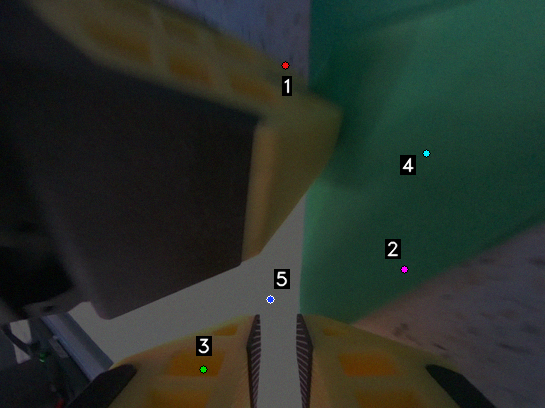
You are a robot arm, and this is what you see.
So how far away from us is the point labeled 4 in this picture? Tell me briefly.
2.9 inches or so.

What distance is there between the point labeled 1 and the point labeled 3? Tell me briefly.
3.3 inches or so.

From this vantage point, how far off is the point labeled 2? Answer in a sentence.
It's about 3.3 inches away.

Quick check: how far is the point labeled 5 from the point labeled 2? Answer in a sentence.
My estimate is 2.0 inches.

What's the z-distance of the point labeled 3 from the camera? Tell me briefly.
Looks like 2.8 inches.

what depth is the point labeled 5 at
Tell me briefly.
Roughly 4.6 inches from the viewpoint.

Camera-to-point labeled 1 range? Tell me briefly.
3.8 inches or so.

